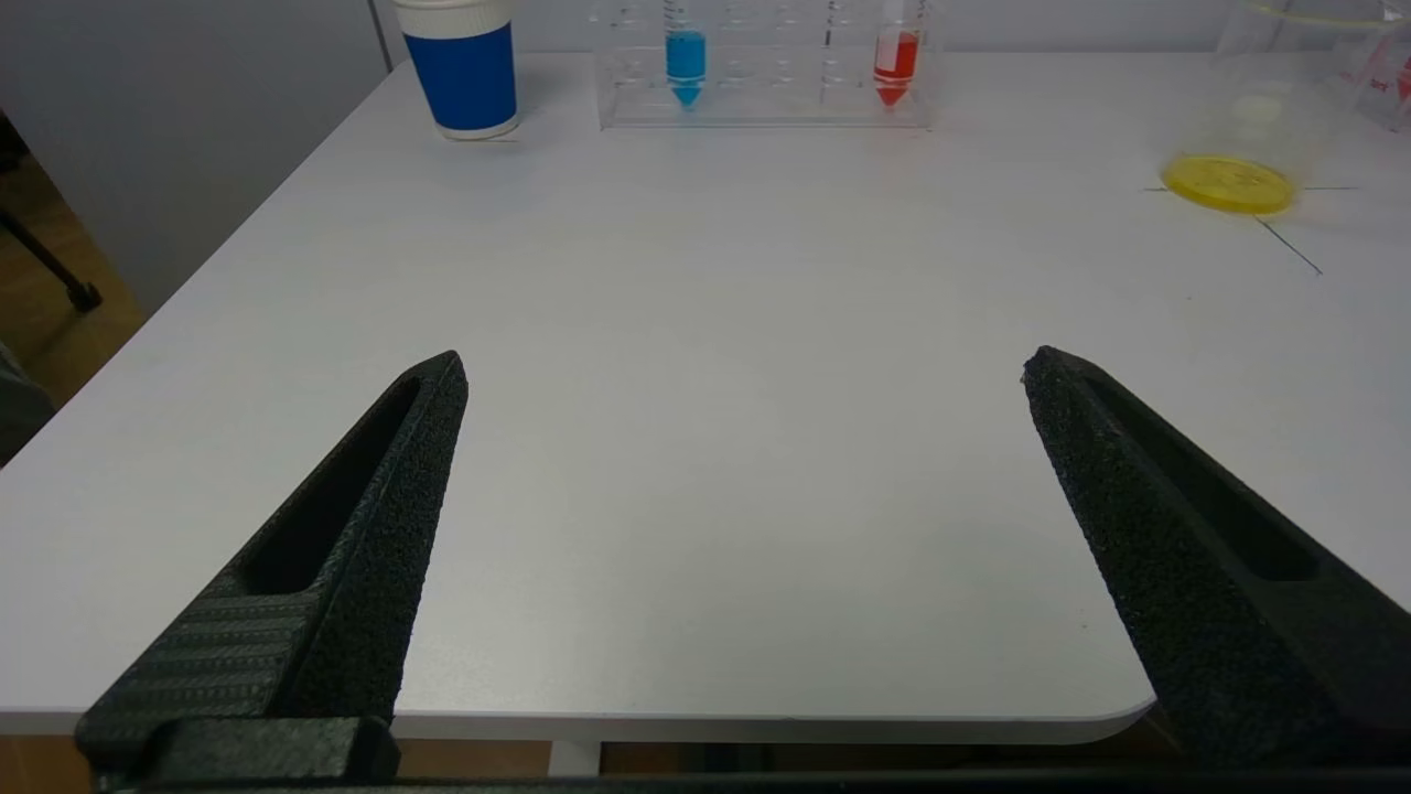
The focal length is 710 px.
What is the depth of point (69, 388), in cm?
143.5
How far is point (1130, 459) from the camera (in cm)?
9.2
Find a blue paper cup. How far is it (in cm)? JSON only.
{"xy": [448, 64], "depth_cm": 47.3}
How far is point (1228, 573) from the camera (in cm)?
7.4
